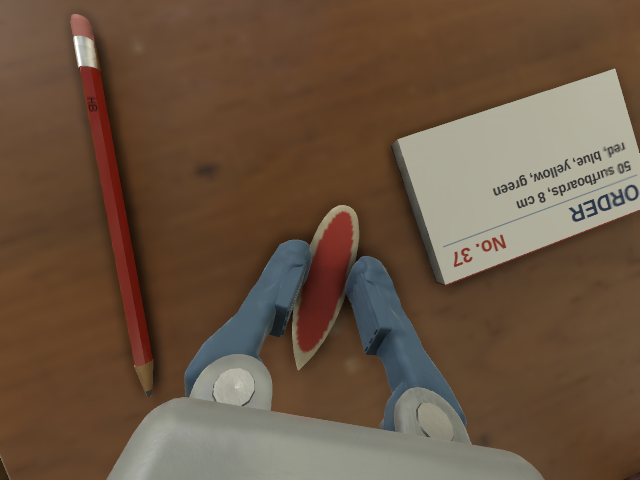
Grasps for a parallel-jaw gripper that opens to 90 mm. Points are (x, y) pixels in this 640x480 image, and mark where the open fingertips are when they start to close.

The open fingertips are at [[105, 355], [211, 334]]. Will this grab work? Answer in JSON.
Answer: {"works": false, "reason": "off_balance"}

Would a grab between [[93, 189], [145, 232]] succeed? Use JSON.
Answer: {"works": false, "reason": "slips"}

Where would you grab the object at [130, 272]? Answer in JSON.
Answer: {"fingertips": [[85, 216], [153, 206]]}

